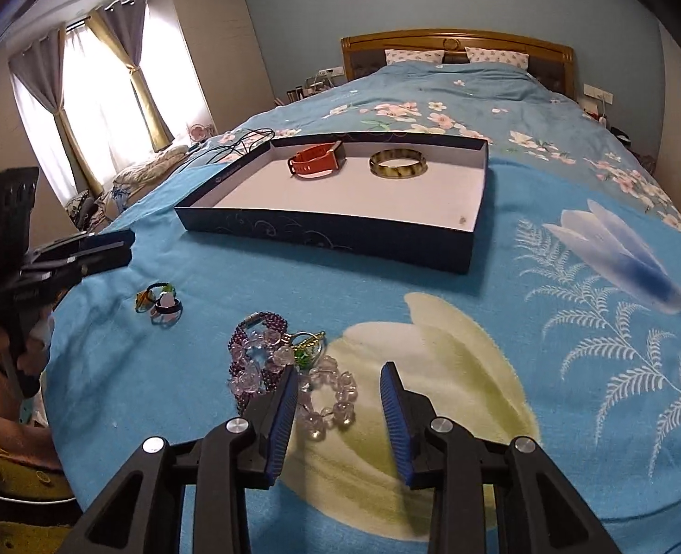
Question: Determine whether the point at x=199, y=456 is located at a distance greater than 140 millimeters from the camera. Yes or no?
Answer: no

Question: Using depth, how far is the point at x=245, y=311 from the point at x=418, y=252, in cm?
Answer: roughly 11.7 centimeters

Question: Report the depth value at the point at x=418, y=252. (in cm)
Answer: roughly 17.1 centimeters

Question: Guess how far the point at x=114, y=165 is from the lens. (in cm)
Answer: roughly 173.8 centimeters

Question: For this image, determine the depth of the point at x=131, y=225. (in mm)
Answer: roughly 362 millimeters

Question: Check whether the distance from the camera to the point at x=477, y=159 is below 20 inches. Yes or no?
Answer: yes

